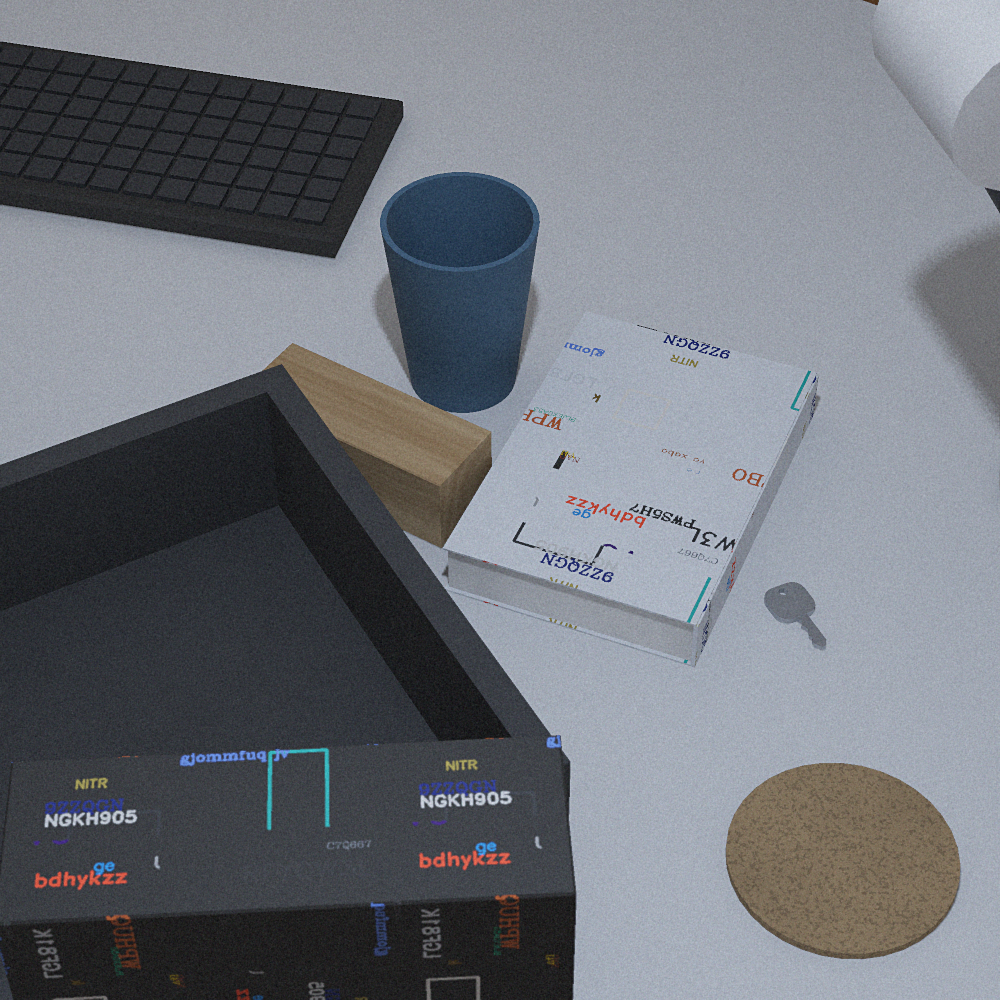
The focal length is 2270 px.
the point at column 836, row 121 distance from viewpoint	128 cm
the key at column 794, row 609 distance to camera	102 cm
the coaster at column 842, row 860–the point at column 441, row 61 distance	60 cm
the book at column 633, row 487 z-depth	104 cm
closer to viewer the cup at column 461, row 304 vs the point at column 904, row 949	the point at column 904, row 949
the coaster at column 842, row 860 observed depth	92 cm
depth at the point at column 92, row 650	100 cm
